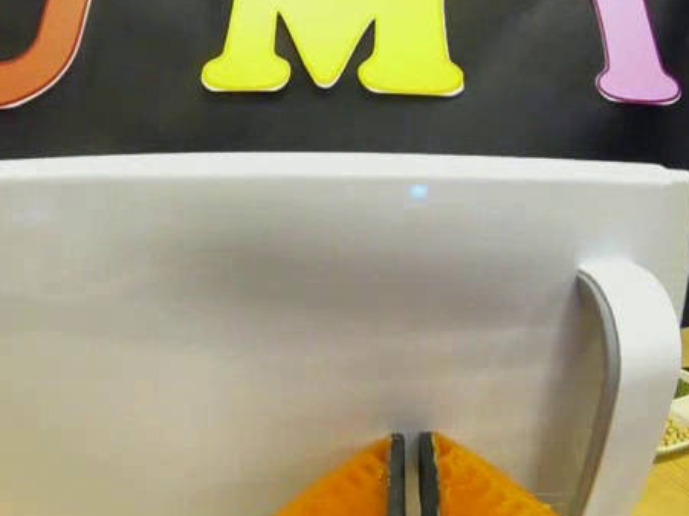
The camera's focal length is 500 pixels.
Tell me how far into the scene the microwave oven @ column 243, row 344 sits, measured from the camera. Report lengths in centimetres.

I'd estimate 13.7 centimetres.

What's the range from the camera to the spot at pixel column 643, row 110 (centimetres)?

Close to 63.6 centimetres.

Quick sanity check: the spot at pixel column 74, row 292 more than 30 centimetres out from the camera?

No.

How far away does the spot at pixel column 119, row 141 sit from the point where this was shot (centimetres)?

I'd estimate 57.4 centimetres.

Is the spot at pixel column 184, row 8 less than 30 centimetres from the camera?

No.

